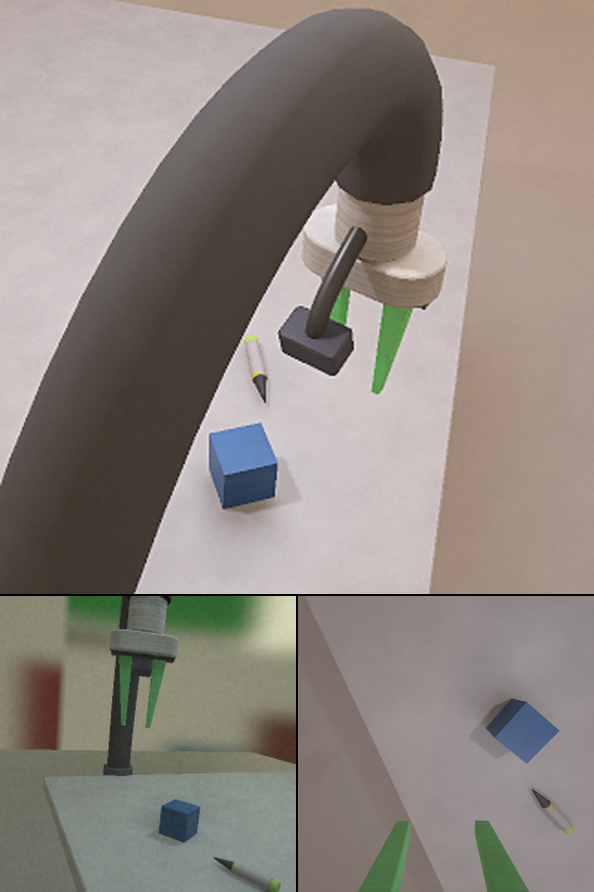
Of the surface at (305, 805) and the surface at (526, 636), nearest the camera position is the surface at (526, 636).
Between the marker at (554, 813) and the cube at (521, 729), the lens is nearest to the cube.
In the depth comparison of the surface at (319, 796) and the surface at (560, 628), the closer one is the surface at (560, 628).
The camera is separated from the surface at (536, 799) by 31 cm.
